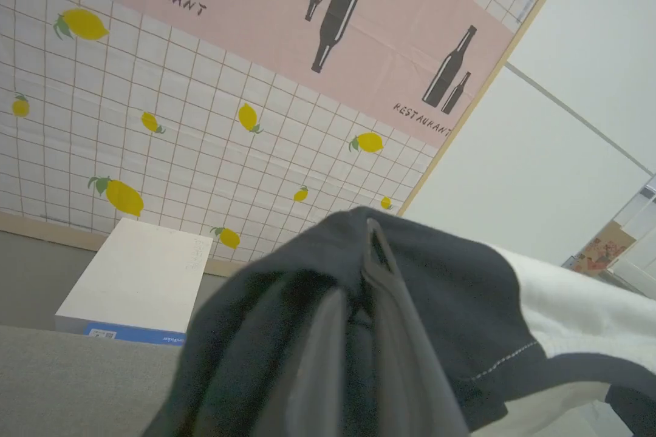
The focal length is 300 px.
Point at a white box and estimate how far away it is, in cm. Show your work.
Location: (134, 279)
Opposite edges: (83, 271), (195, 299)
Span in pixels = √((195 - 83)² + (299 - 271)²) = 115 px
Physical span ≈ 22.0 cm
Distance from the camera = focal length · physical span / span in pixels = 300 · 22.0 / 115 = 57.4 cm
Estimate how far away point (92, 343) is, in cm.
31.7
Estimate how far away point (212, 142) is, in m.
0.653
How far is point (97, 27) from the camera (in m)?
0.497
